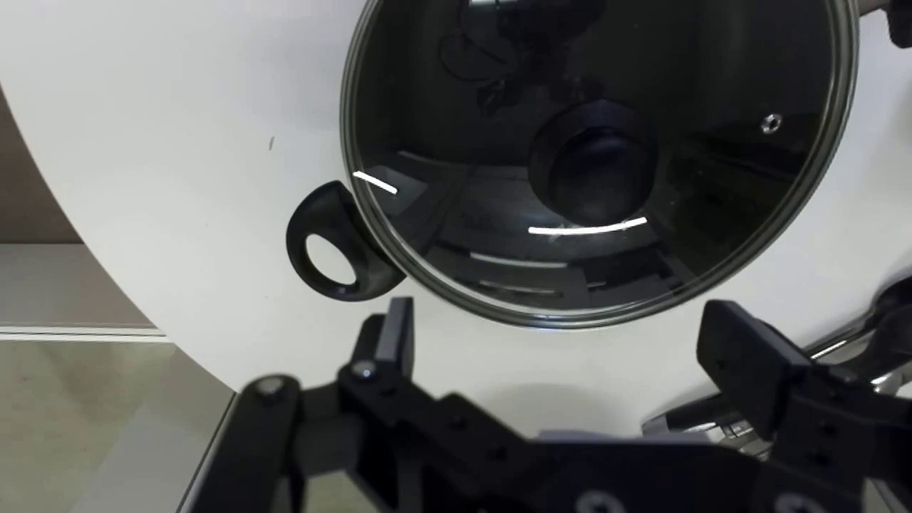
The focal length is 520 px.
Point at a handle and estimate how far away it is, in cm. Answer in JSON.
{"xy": [328, 218], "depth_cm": 31.5}
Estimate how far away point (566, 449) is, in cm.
9.4
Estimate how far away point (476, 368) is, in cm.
54.1
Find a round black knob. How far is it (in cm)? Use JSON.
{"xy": [593, 147], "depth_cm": 21.1}
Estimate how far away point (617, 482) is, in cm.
8.6
